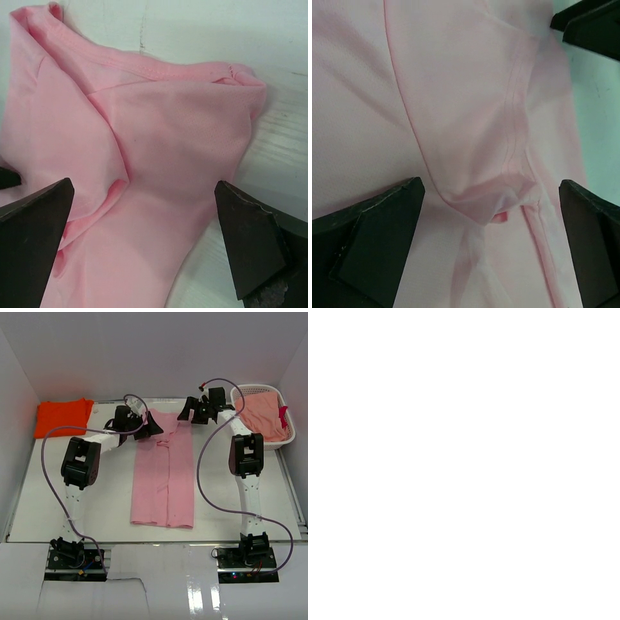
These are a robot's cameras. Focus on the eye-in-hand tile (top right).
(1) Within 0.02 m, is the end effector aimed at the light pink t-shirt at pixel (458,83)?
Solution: nope
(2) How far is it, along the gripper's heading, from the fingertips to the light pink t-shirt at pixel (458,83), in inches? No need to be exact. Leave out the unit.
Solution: 3
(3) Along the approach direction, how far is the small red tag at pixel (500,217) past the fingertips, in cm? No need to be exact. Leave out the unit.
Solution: 1
